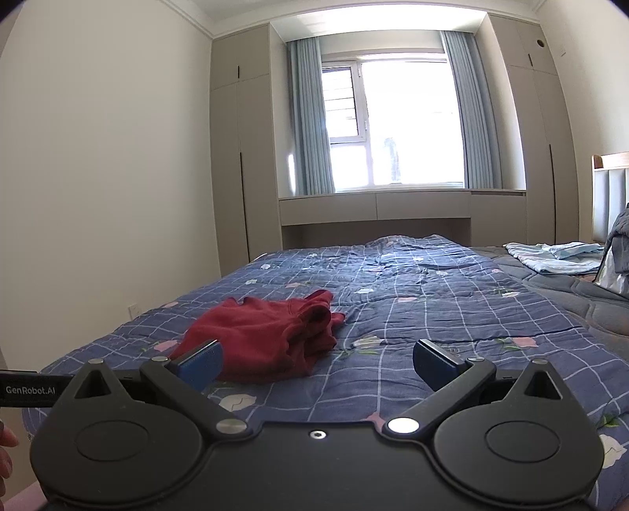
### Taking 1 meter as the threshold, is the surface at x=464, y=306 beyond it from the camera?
No.

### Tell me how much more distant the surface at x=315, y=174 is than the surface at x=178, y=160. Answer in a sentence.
The depth of the surface at x=315, y=174 exceeds that of the surface at x=178, y=160 by 0.67 meters.

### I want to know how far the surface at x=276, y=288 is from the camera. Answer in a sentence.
The depth of the surface at x=276, y=288 is 0.83 meters.

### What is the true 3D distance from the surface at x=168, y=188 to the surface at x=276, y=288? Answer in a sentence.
A straight line from the surface at x=168, y=188 to the surface at x=276, y=288 would be 1.30 meters long.

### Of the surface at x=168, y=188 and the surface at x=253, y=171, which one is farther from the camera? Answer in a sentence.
When the surface at x=253, y=171 and the surface at x=168, y=188 are compared by camera distance, the farther is the surface at x=253, y=171.

